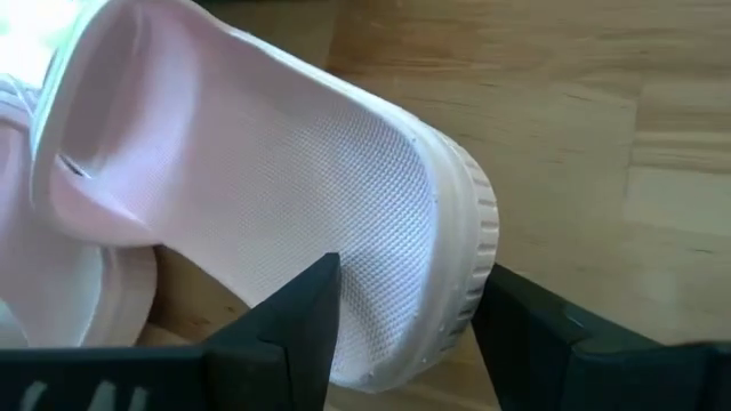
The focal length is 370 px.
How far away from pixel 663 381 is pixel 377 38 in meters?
0.15

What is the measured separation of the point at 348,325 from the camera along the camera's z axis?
0.11 metres

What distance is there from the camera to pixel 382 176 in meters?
0.10

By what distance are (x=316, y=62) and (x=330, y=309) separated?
4.79 inches

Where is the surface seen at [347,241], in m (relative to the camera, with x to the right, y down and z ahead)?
(-0.007, 0.010, 0.110)

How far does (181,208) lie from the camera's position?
0.500 ft

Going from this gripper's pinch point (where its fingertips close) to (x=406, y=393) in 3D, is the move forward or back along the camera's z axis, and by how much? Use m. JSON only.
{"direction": "forward", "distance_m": 0.024}

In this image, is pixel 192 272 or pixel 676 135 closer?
pixel 676 135

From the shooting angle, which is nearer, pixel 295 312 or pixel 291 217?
pixel 295 312

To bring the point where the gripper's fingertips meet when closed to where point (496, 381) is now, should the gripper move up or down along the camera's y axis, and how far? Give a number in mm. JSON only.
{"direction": "down", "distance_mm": 23}

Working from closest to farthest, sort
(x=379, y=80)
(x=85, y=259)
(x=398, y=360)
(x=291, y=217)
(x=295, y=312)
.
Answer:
(x=295, y=312) < (x=398, y=360) < (x=291, y=217) < (x=379, y=80) < (x=85, y=259)

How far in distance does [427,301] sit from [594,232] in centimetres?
6.3

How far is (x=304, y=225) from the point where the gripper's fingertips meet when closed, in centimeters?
3.7

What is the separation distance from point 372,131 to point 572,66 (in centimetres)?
7.5

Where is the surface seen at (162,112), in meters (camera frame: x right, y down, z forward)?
(-0.088, -0.040, 0.155)

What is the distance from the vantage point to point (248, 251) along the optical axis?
0.14 meters

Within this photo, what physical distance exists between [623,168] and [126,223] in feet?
0.62

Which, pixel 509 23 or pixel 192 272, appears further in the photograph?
pixel 192 272

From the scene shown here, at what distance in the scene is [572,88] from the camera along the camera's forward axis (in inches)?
4.83

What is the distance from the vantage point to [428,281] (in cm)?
9.0

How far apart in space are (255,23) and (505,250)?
16.2 cm

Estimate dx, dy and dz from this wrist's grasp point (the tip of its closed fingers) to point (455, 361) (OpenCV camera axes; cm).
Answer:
(1.8, 3.5, 1.8)

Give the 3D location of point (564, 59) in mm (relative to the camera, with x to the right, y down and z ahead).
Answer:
(65, -50, 125)

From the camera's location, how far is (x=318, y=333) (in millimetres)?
76

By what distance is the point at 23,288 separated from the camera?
194mm

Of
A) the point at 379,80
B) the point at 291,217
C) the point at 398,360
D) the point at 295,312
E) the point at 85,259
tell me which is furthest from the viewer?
the point at 85,259

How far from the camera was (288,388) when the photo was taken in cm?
6.0
